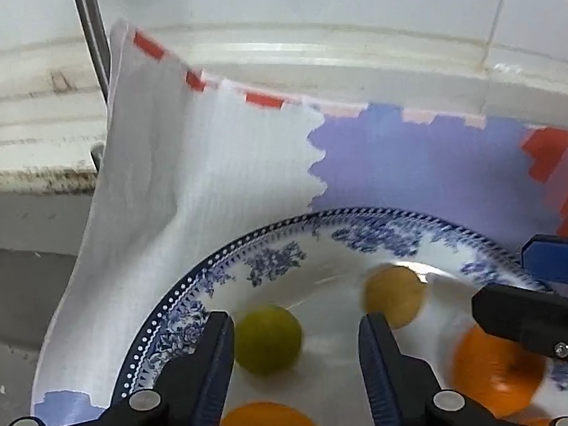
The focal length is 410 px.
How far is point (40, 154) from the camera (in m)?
0.26
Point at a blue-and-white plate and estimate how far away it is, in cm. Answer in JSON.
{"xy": [310, 264], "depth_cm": 19.5}
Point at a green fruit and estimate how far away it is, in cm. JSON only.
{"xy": [269, 333], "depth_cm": 15.8}
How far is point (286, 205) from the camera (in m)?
0.23
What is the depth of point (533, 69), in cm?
25.6
